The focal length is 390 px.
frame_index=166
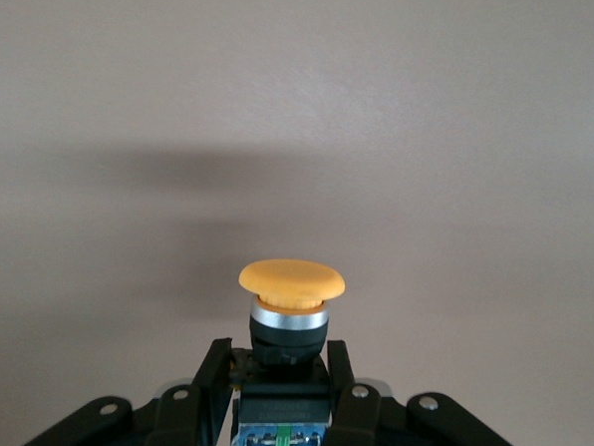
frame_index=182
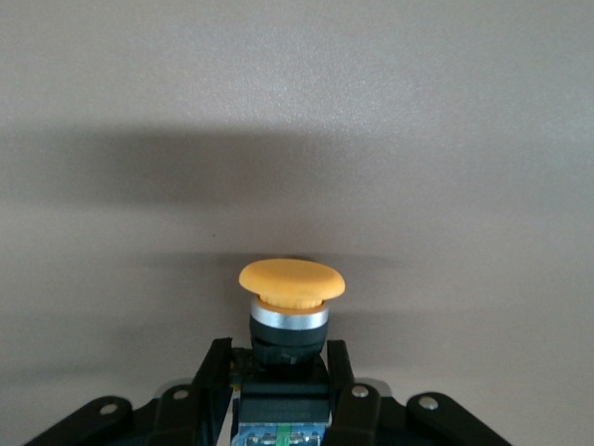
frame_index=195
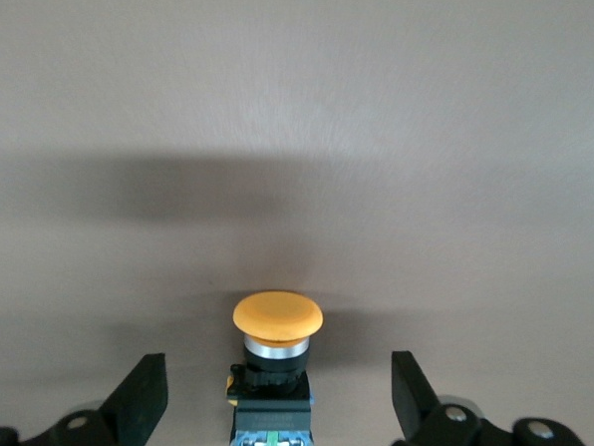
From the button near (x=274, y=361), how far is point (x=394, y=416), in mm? 81 millimeters.
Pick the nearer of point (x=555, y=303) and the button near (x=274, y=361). The button near (x=274, y=361).
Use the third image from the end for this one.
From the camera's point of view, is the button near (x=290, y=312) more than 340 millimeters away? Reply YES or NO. NO.
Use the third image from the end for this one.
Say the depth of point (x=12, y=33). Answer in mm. 260 millimeters.
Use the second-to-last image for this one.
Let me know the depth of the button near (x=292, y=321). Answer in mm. 131 millimeters.
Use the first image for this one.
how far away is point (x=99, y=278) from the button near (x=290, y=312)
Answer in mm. 223 millimeters.
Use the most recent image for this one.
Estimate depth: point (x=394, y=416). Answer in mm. 196 millimeters.
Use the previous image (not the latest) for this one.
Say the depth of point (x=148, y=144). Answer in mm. 147 millimeters.
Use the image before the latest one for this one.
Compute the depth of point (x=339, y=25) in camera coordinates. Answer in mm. 143 millimeters.
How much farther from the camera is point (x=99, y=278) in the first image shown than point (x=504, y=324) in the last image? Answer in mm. 108 millimeters.
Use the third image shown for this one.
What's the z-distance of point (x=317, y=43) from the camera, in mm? 163 millimeters.
